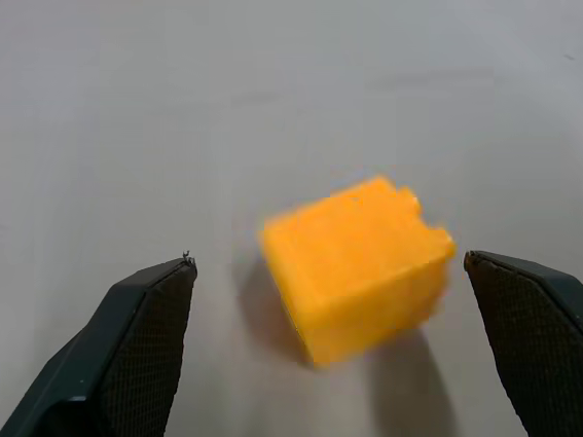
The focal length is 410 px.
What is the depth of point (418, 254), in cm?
10.0
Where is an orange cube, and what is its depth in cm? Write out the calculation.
Pixel: (356, 267)
Edge pixels: (282, 299), (447, 232)
Span in pixels = sqrt((447 - 282)^2 + (299 - 232)^2) = 178 px
Actual span: about 4.5 cm
Distance from the camera = focal length * actual span / span in pixels = 410 * 4.5 / 178 = 10.4 cm
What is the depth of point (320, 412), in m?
0.11
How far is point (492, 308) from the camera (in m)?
0.09
